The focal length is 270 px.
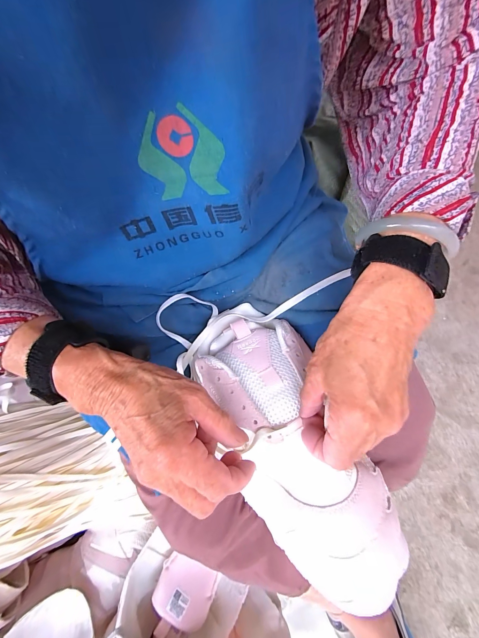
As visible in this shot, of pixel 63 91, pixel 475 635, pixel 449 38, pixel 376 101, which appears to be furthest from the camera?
pixel 475 635

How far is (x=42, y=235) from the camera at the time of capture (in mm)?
212

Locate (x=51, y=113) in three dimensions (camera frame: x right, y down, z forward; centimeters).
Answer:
(-10.5, -11.5, 15.1)

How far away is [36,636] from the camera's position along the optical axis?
1.212 feet

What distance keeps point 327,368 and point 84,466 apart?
43.0 centimetres

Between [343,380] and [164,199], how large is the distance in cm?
20.0

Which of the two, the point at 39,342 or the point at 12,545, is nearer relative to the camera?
the point at 39,342

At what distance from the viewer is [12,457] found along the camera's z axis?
1.190 ft

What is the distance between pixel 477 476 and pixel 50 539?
2.678ft

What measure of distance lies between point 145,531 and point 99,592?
0.341 feet

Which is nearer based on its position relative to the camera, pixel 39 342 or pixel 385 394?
pixel 385 394

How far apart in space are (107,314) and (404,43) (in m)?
0.34

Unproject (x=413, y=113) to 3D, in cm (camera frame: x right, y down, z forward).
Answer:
(12.5, -14.7, 19.4)

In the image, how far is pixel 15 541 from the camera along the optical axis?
0.36 meters

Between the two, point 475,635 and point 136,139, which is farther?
point 475,635

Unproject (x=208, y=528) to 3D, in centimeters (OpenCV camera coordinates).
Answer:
(-2.8, 19.4, 25.0)

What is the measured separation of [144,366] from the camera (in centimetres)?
19.7

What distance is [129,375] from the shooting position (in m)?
0.19

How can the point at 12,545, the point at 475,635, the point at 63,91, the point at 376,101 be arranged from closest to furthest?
the point at 63,91 < the point at 376,101 < the point at 12,545 < the point at 475,635

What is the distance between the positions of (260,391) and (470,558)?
0.68 metres

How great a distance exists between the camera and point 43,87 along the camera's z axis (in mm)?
139

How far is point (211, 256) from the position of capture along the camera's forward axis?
0.894ft

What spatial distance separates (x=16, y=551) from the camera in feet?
1.20
